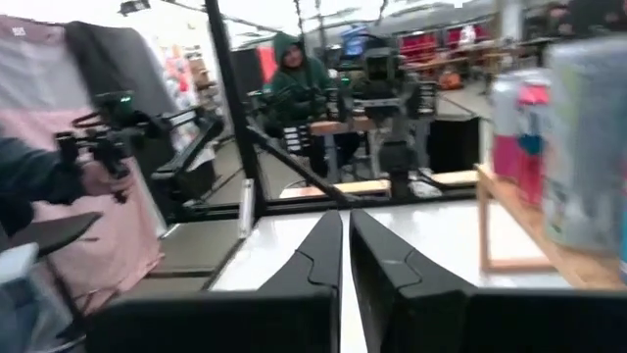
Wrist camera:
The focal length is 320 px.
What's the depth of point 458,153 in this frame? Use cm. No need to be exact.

Its depth is about 259 cm.

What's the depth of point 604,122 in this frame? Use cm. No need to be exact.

Its depth is about 22 cm.

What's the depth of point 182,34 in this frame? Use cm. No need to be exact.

Its depth is about 370 cm.

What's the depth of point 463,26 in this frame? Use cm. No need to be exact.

Its depth is about 417 cm.

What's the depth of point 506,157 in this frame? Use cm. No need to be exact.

Its depth is about 38 cm.

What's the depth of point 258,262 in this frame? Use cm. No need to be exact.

Its depth is about 64 cm.

